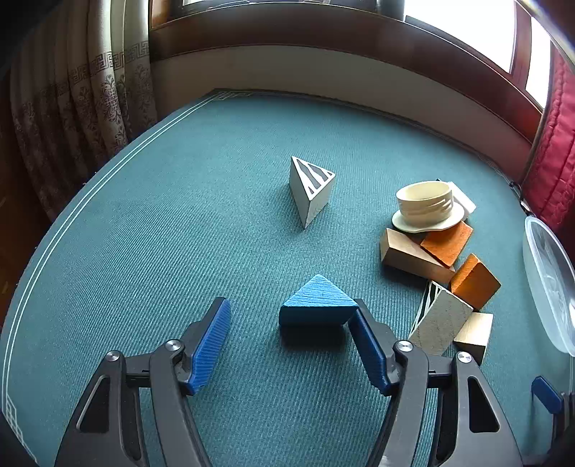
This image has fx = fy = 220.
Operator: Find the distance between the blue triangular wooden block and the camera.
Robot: About 98 millimeters from the camera.
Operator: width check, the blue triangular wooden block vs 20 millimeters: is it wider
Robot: Yep.
